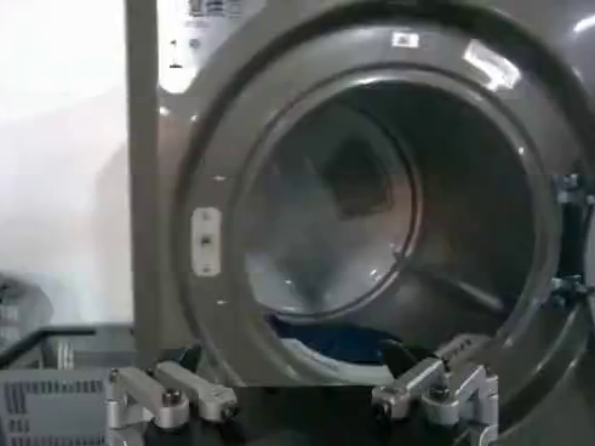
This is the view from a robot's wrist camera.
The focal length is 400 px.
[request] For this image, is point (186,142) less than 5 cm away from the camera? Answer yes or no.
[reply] yes
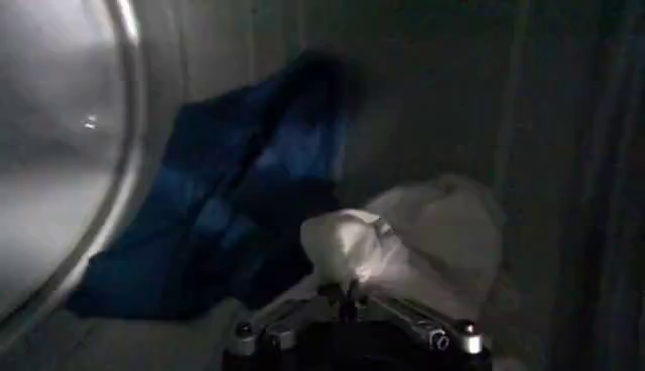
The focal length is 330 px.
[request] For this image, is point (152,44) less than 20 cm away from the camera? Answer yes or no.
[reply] no
